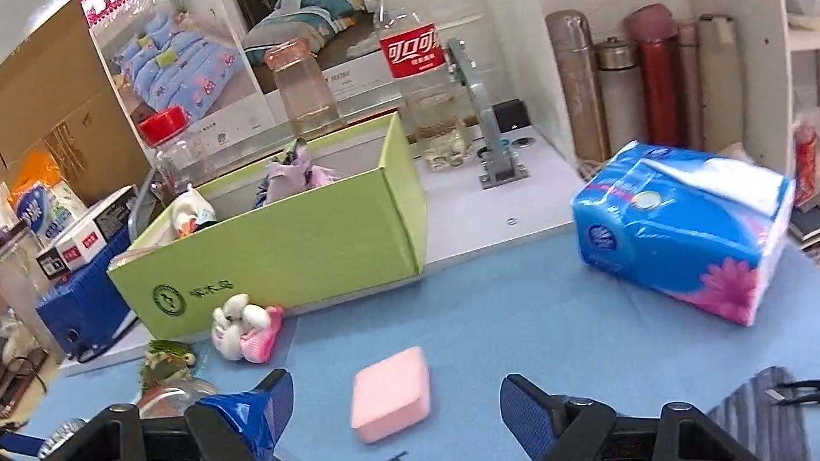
To put a marker next to the white-and-pink plush bunny on the side farthest from the pink sponge, should it go on the left or right of the white-and-pink plush bunny in the photo? Answer in JSON. -> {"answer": "left"}
If a robot asked for the leftmost of the pink sponge and the white-and-pink plush bunny picked the pink sponge, did it make a mistake? Answer in JSON. -> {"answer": "yes"}
Suppose the image is rotated 180 degrees. Which of the white-and-pink plush bunny or the pink sponge would end up nearer the top edge? Answer in JSON. -> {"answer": "the pink sponge"}
